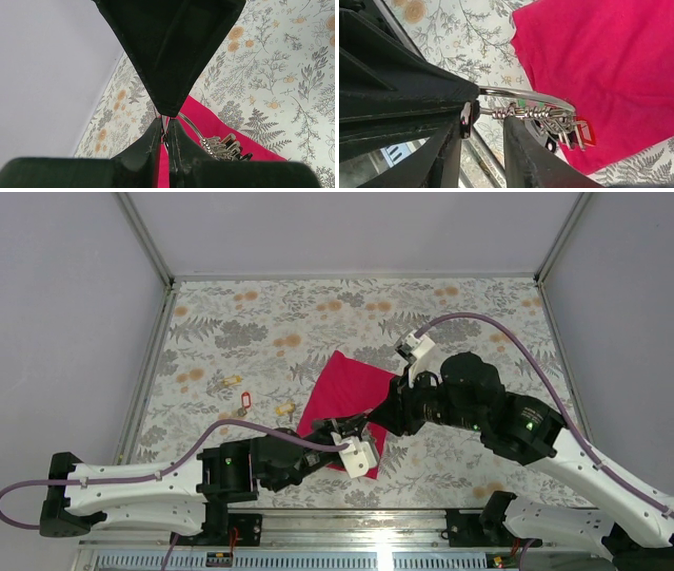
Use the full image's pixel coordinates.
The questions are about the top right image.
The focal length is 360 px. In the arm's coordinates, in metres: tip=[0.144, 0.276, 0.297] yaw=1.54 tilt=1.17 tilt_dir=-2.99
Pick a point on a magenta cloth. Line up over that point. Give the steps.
Magenta cloth: at (665, 9)
Going straight down, the gripper lands at: (587, 151)
Error right in the picture ≈ 0.095 m
Error up in the picture ≈ 0.150 m
Picture right, in the arm's axes = (cos(yaw), sin(yaw)) = (cos(1.54), sin(1.54)) = (0.031, 1.000)
Picture up, in the arm's axes = (-sin(yaw), cos(yaw)) = (-1.000, 0.031)
Move = error right × picture right + error up × picture up = 0.095 × (0.031, 1.000) + 0.150 × (-1.000, 0.031) = (-0.147, 0.100) m
Goal = tip + move = (0.144, 0.276) + (-0.147, 0.100) = (-0.003, 0.376) m
Distance to move = √((-0.147)² + 0.100²) = 0.178 m
Already lined up (within 0.02 m)? 0.178 ≥ 0.02, so no
